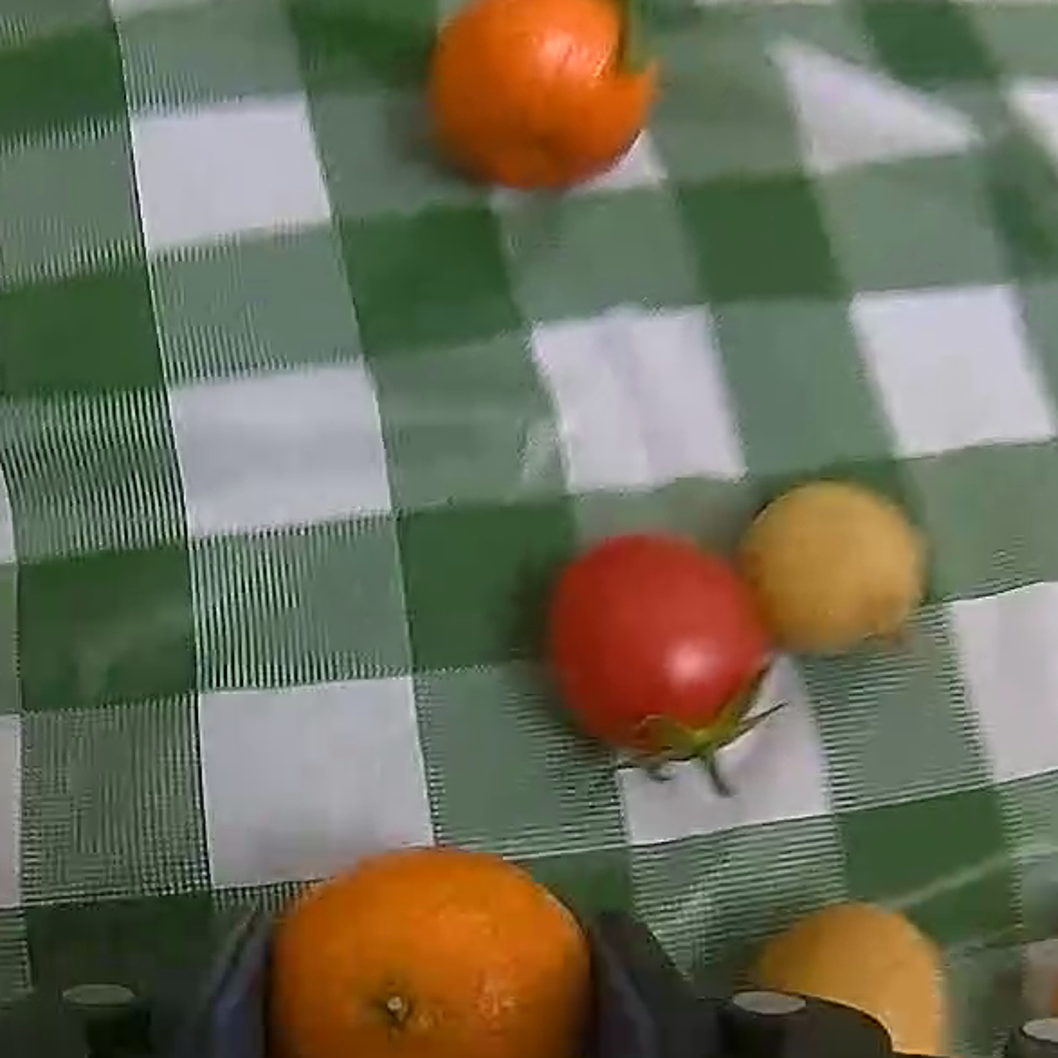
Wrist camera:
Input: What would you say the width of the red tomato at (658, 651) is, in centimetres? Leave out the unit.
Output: 3.0
